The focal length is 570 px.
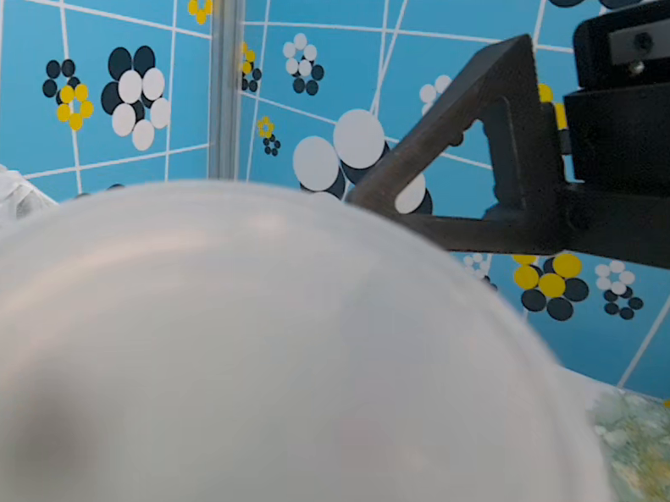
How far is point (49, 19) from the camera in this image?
23.15 inches

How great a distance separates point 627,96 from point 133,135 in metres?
0.672

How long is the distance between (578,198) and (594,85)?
0.033 metres

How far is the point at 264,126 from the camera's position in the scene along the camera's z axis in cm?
88.5

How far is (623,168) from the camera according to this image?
0.637 feet

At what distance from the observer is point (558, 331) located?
0.783 meters

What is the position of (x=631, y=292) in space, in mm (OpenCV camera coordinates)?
(318, 44, 733)

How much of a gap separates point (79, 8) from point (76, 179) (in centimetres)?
19.6

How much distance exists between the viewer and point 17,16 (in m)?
0.555

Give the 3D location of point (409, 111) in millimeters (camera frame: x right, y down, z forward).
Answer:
(87, -170, 778)

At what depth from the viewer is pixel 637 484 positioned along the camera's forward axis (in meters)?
0.569

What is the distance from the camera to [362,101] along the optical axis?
804mm

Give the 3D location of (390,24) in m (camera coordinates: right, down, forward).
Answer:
(0.061, -0.268, 0.751)

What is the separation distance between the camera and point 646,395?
756 millimetres

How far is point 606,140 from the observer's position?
19.5 cm
